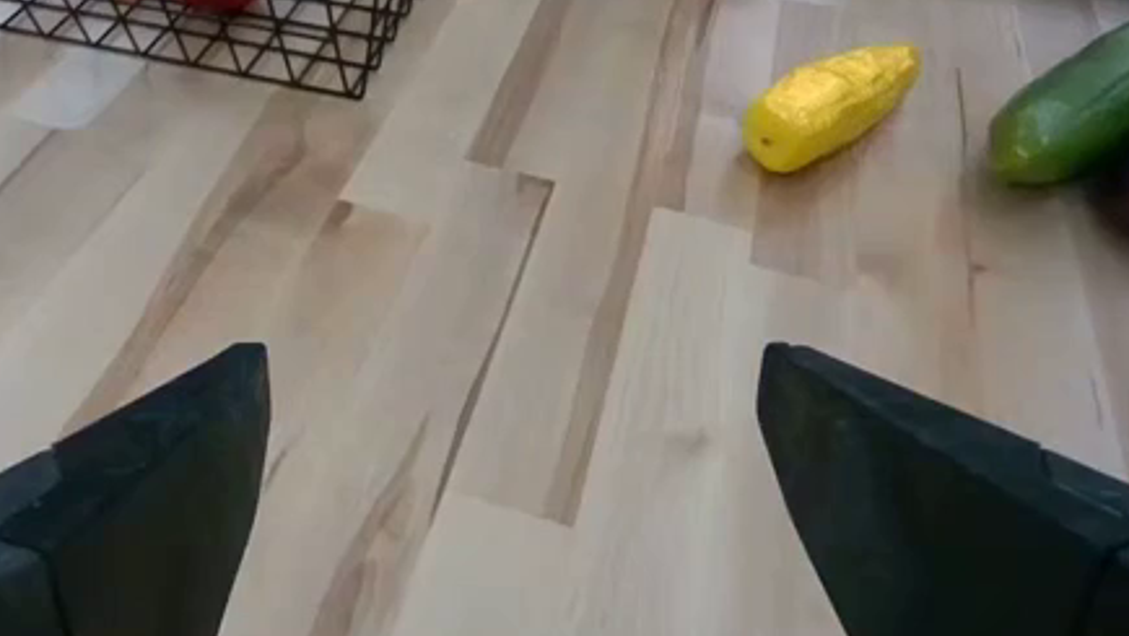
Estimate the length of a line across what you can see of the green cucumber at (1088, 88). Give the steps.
Physical span ≈ 4.7 cm
Edge pixels: (1067, 57), (1125, 144)
Span in pixels = √((1125 − 1067)² + (144 − 57)²) = 105 px
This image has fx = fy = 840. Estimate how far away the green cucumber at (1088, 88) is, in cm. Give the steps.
Distance = focal length × physical span / span in pixels = 840 × 4.7 / 105 = 37.6 cm
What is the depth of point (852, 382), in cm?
9.1
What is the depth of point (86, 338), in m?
0.315
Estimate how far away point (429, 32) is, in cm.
45.5
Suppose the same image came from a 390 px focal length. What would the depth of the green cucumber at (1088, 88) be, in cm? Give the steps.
Distance = focal length × physical span / span in pixels = 390 × 4.7 / 105 = 17.5 cm
